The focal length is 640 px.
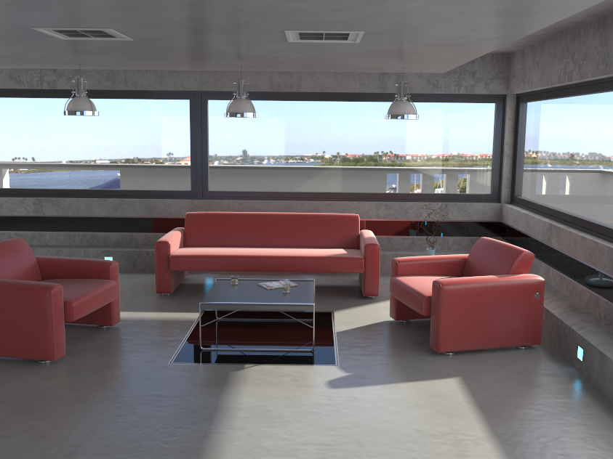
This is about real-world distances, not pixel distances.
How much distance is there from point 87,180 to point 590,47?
21.7 feet

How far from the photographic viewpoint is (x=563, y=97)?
7.20 meters

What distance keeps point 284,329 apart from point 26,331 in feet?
7.66

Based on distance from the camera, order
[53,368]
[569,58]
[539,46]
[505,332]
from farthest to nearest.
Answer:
[539,46] → [569,58] → [505,332] → [53,368]

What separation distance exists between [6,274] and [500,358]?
4450mm

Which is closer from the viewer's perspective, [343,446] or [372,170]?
[343,446]

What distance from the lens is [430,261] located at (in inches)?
257

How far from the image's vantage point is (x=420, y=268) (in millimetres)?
6512

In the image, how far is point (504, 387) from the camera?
4.96 metres

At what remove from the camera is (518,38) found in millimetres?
4760

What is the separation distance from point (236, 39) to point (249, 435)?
2.95m

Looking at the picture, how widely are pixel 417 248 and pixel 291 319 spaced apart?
9.90 ft

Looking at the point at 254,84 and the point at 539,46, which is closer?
the point at 539,46

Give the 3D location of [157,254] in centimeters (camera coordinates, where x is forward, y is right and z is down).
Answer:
(746, -172, 29)

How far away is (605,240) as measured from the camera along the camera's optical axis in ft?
19.6

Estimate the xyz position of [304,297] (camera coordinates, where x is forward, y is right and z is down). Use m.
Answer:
(5.94, -0.02, 0.63)

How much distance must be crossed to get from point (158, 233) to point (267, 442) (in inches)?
216

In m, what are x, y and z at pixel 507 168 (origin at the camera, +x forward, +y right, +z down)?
(8.85, 2.77, -0.84)

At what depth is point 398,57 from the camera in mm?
6076

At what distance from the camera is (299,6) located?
12.0 ft

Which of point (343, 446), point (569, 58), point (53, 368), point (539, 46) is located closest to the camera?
point (343, 446)

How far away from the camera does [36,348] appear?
17.5 ft
